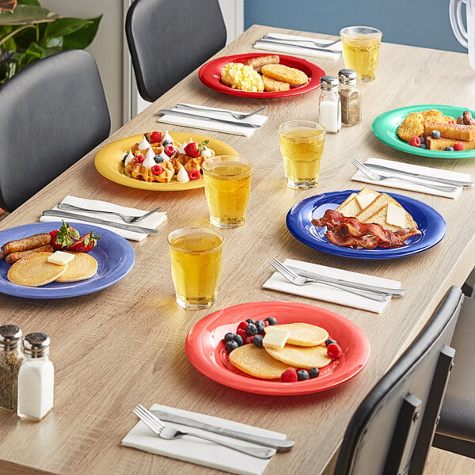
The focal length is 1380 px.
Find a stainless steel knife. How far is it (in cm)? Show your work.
Pixel: (225, 431)
Endpoints: (150, 411), (291, 447)
Apparent size = sqrt((291 - 150)**2 + (447 - 411)**2) = 146 px
True size ~ 18.8 cm
Depth = focal length * true size / apparent size = 1380 * 18.8 / 146 = 177.7 cm
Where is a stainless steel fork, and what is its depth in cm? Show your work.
Pixel: (177, 434)
Endpoints: (134, 413), (271, 456)
Apparent size = sqrt((271 - 134)**2 + (456 - 413)**2) = 144 px
True size ~ 18.5 cm
Depth = focal length * true size / apparent size = 1380 * 18.5 / 144 = 177.3 cm
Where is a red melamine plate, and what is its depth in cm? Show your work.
Pixel: (285, 313)
Endpoints: (185, 344), (369, 349)
Apparent size = sqrt((369 - 185)**2 + (349 - 344)**2) = 184 px
True size ~ 26.0 cm
Depth = focal length * true size / apparent size = 1380 * 26.0 / 184 = 195.0 cm
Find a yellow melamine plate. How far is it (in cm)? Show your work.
Pixel: (124, 145)
Endpoints: (96, 167), (237, 154)
Apparent size = sqrt((237 - 96)**2 + (167 - 154)**2) = 142 px
True size ~ 25.9 cm
Depth = focal length * true size / apparent size = 1380 * 25.9 / 142 = 251.7 cm
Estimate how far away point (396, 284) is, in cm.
212.8
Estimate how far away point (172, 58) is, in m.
3.318
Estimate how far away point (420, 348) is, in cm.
172.5
